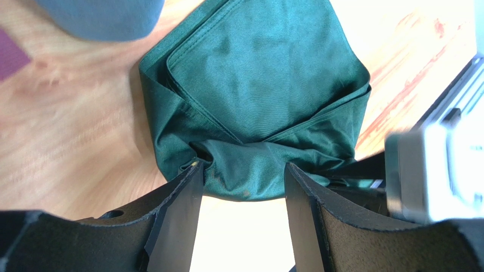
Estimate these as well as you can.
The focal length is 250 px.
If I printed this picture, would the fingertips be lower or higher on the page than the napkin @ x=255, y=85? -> Lower
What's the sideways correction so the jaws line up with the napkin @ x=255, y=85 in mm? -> Right 9 mm
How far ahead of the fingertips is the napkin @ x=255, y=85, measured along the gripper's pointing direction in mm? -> About 101 mm
